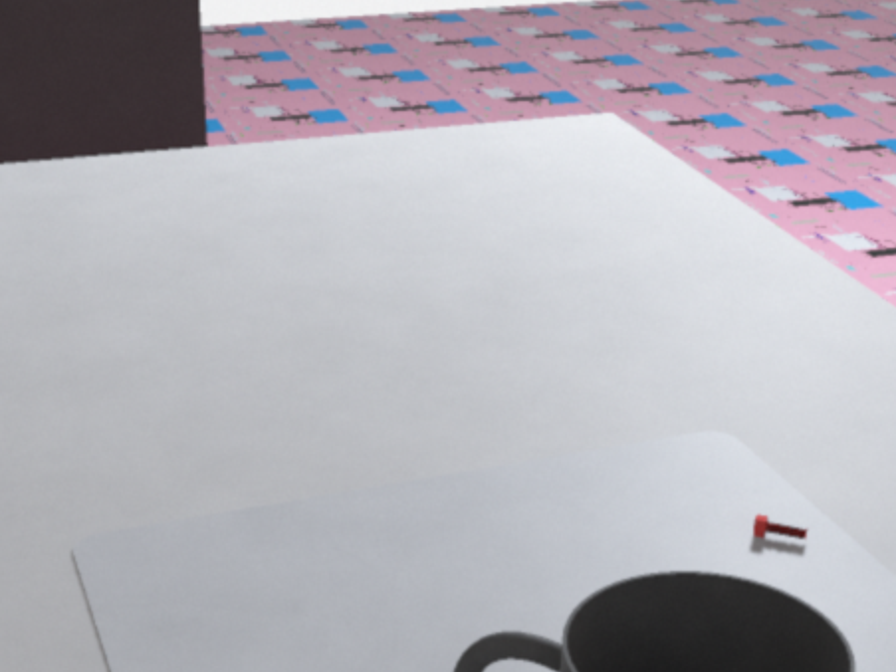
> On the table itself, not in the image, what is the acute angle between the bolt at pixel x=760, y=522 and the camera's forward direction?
72°
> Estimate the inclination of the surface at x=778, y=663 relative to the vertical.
0°
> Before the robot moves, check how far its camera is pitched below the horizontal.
24°
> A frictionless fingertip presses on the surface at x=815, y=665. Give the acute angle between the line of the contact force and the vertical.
90°
